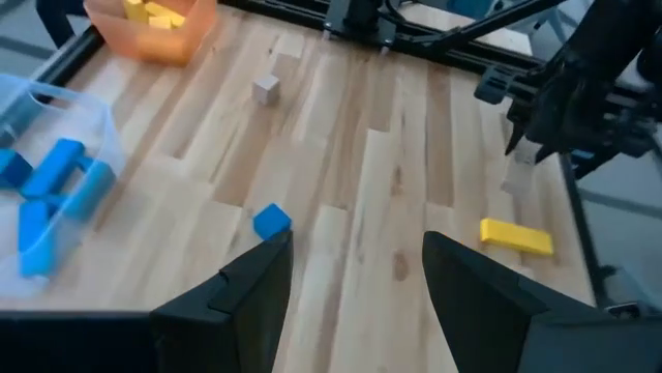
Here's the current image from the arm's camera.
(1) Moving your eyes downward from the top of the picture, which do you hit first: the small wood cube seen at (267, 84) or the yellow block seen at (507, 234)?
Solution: the small wood cube
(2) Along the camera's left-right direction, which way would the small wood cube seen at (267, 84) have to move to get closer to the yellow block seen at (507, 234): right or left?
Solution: right
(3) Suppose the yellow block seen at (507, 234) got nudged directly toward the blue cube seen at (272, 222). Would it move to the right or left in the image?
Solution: left
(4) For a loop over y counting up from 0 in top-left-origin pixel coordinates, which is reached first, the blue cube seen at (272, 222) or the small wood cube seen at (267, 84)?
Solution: the small wood cube
